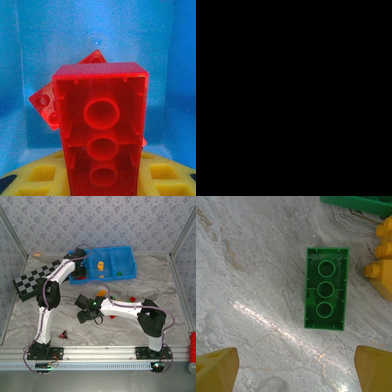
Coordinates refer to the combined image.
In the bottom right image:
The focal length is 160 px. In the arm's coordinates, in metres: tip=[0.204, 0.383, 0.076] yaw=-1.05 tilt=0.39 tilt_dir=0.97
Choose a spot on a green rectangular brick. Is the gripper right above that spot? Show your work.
Green rectangular brick: pixel (326, 288)
Where the gripper would land: (307, 325)
Error right in the picture ≈ 0.017 m
Error up in the picture ≈ 0.036 m
Picture right, in the arm's axes = (cos(yaw), sin(yaw)) = (cos(-1.05), sin(-1.05)) = (0.498, -0.867)
Picture up, in the arm's axes = (-sin(yaw), cos(yaw)) = (0.867, 0.498)
Move = error right · picture right + error up · picture up = 0.017 · (0.498, -0.867) + 0.036 · (0.867, 0.498) = (0.040, 0.003) m
Target = tip + move = (0.204, 0.383) + (0.040, 0.003) = (0.244, 0.386) m
Length of the move = √(0.040² + 0.003²) = 0.040 m
Lined up (within 0.02 m)? 0.040 ≥ 0.02, so no
